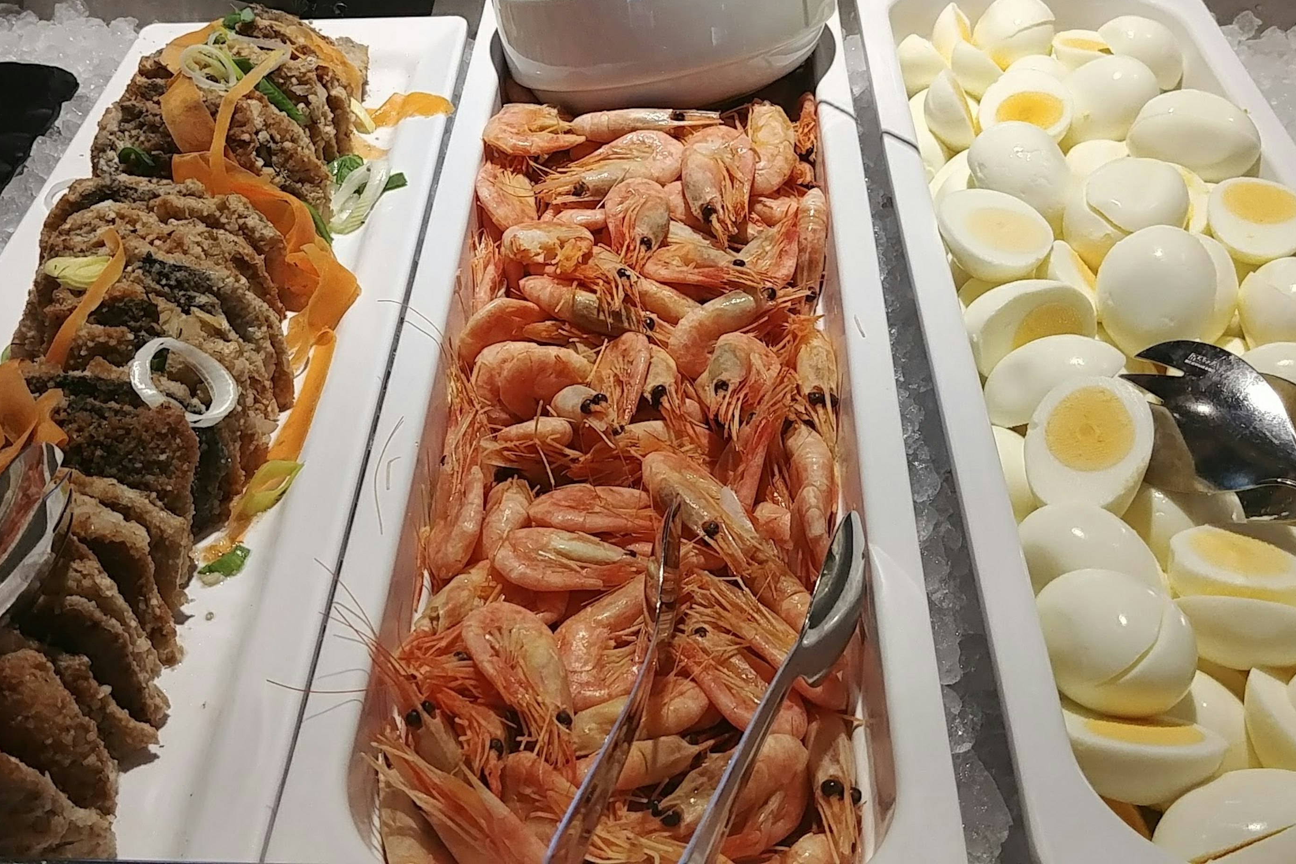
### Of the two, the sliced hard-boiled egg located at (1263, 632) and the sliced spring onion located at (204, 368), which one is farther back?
the sliced spring onion

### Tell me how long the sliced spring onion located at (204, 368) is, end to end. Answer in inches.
1.6 inches

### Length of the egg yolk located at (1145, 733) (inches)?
1.3 inches

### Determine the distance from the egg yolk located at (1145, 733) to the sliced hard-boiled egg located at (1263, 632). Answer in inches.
1.9 inches

